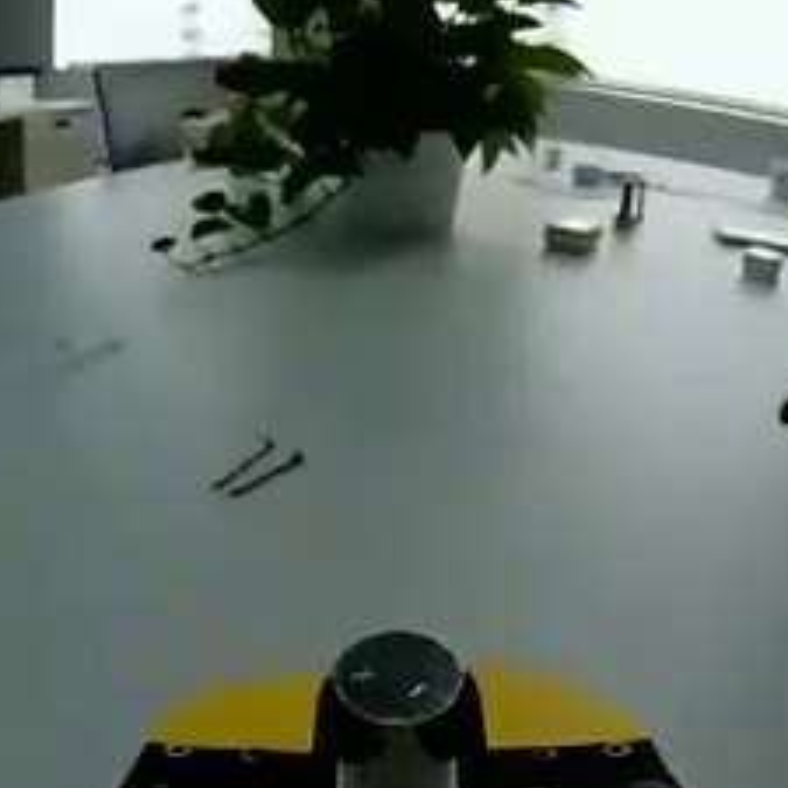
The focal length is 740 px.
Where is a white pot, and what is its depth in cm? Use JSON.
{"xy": [401, 197], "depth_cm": 82.0}
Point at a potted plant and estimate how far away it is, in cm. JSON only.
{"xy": [401, 75], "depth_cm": 75.5}
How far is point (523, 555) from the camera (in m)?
0.33
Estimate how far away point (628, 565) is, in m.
0.32
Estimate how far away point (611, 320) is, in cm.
63.3
